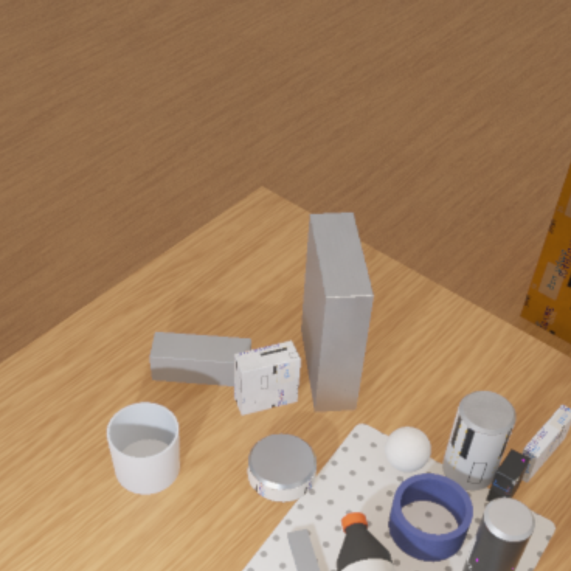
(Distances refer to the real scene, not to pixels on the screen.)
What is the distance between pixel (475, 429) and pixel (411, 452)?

94mm

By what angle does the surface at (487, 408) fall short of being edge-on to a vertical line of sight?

90°

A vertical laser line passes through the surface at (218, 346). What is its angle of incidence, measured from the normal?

0°

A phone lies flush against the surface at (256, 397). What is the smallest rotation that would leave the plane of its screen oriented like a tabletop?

90°

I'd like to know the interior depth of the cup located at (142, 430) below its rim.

69mm

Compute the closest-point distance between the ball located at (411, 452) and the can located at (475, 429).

19mm

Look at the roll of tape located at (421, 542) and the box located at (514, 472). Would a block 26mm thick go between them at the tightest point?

yes

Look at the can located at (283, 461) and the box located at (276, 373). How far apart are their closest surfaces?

64mm

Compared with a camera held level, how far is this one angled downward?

43°

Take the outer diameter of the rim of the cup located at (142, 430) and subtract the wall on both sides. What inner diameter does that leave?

81mm

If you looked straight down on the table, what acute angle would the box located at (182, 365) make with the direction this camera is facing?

88°

